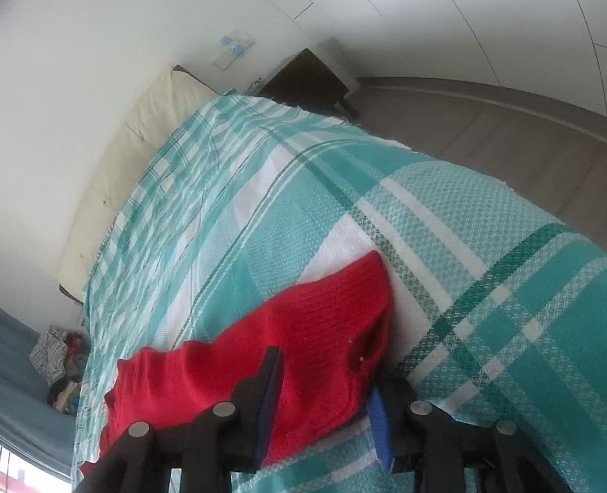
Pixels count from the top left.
Q1. which one closer to camera, the spot at pixel column 118, row 453 or the spot at pixel column 145, row 72?
A1. The spot at pixel column 118, row 453.

Q2. Estimate the distance between the camera and the spot at pixel column 341, row 99. I need it in feet.
A2. It's roughly 4.6 ft from the lens.

Q3. Of the spot at pixel column 447, row 286 and the spot at pixel column 118, row 198, which one is farther from the camera?
A3. Farther: the spot at pixel column 118, row 198

